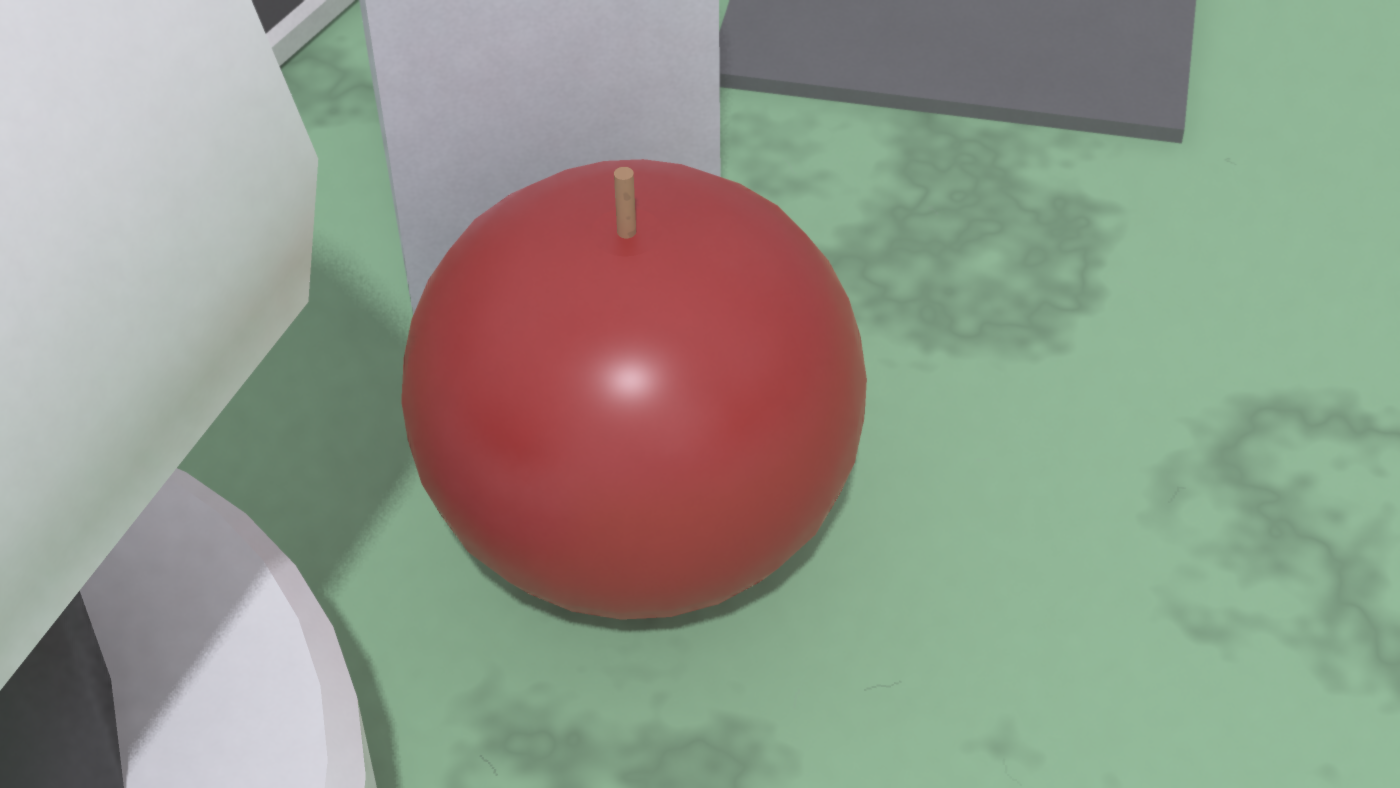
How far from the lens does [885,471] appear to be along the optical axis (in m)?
0.340

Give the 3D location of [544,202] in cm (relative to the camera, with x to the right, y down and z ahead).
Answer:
(-2.1, -2.6, 29.6)

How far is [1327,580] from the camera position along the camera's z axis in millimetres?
324

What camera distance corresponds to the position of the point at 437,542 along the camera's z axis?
33.1 cm

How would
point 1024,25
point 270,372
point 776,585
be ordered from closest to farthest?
point 776,585 → point 270,372 → point 1024,25

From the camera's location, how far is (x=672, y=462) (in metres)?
0.281

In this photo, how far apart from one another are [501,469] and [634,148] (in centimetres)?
7.4

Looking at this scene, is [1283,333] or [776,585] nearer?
[776,585]

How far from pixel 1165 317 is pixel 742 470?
0.107 meters

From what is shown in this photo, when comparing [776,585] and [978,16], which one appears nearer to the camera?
[776,585]

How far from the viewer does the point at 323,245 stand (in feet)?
1.233

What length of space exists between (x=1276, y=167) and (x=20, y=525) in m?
0.254

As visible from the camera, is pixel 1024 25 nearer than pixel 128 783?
No

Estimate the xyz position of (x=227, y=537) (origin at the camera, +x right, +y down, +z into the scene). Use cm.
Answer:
(-6.1, 1.9, 28.7)

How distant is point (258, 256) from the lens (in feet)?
0.726

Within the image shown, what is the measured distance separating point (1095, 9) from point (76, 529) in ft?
0.843

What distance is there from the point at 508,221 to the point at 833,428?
0.051 m

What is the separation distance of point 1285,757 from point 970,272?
0.102 m

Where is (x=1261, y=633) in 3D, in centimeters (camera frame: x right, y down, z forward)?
(8.0, 3.4, 31.8)

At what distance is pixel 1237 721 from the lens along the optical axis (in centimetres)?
30.8

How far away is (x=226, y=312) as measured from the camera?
0.721 ft

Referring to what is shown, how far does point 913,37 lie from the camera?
1.335 ft

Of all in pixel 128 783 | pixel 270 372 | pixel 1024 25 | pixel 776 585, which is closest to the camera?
pixel 128 783
